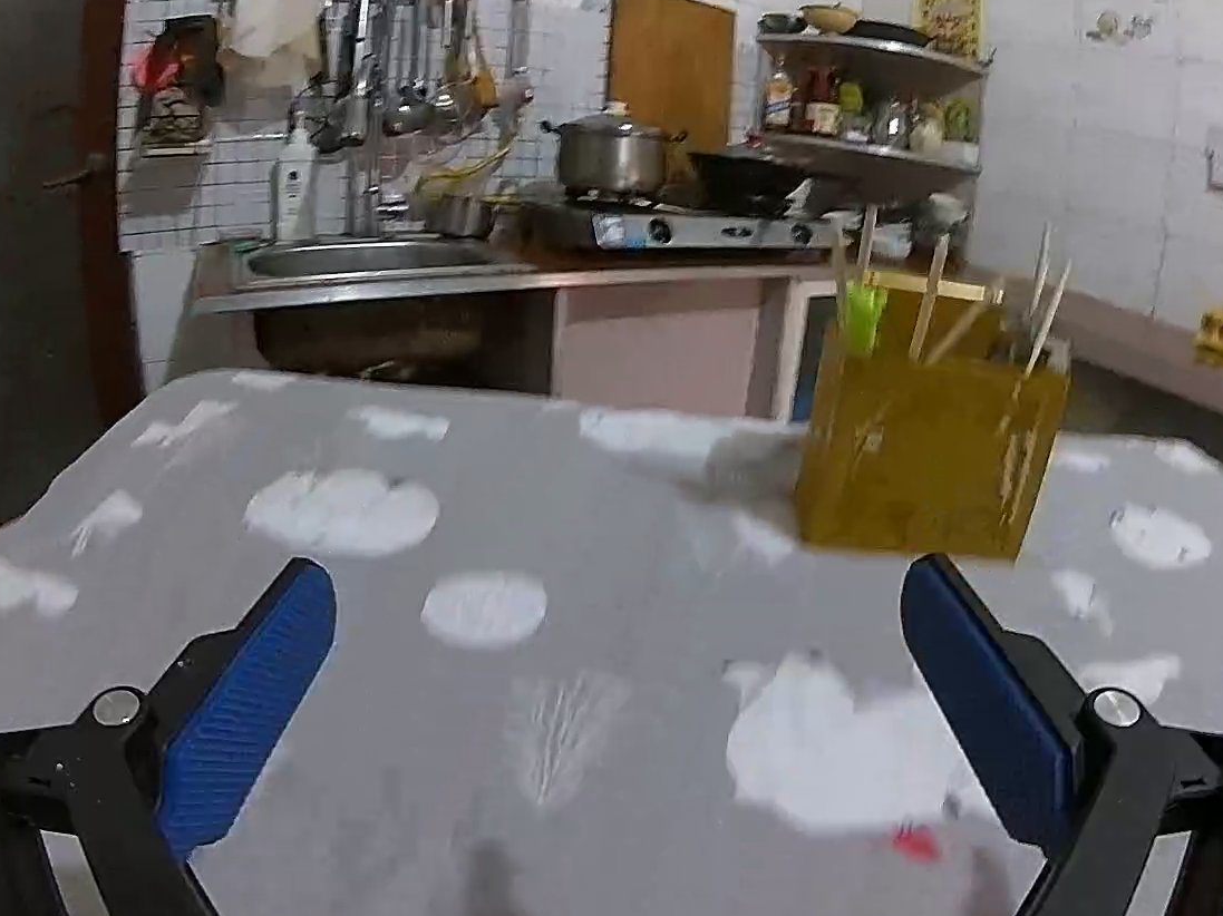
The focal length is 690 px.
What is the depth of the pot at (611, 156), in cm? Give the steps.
Actual size ≈ 22.8 cm
Edge pixels: (559, 149), (665, 149)
Size in pixels = 665 - 559 = 106 px
Depth = focal length · actual size / size in pixels = 690 · 22.8 / 106 = 148.4 cm
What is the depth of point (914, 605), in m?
0.101
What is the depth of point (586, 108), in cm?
174.7
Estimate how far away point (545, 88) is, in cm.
166.6
